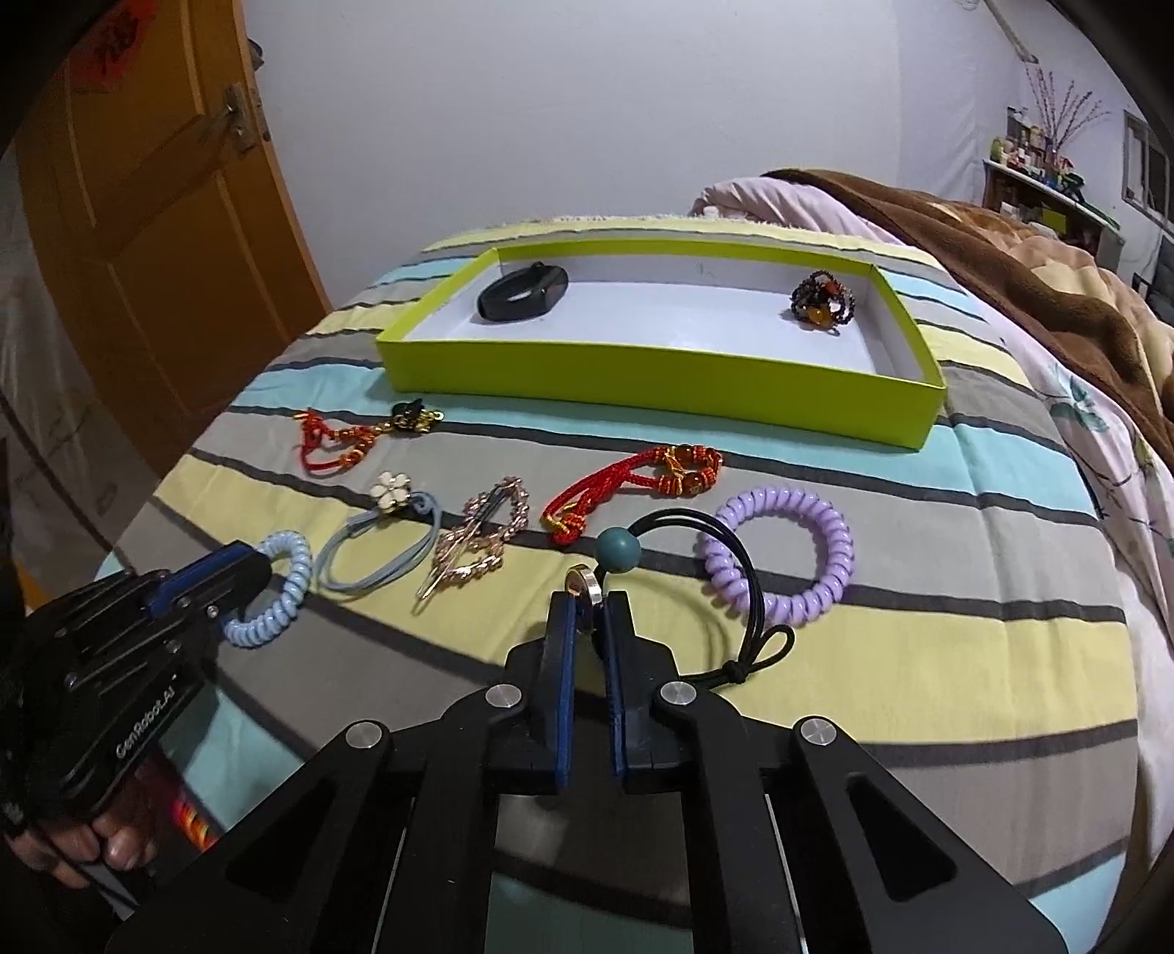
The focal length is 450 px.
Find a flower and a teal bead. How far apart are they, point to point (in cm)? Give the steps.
Flower: at (393, 492), depth ≈ 16.8 cm
Teal bead: at (617, 551), depth ≈ 12.6 cm
Gap across the image ≈ 8.6 cm
Depth gap = 16.8 − 12.6 = 4.2 cm
Straight-line distance = √(gap across the image² + depth gap²) = √(8.6² + 4.2²) = 9.6 cm
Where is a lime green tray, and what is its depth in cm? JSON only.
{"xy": [690, 326], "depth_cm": 24.1}
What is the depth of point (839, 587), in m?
0.12
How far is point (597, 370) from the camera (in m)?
0.19
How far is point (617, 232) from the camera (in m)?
0.39
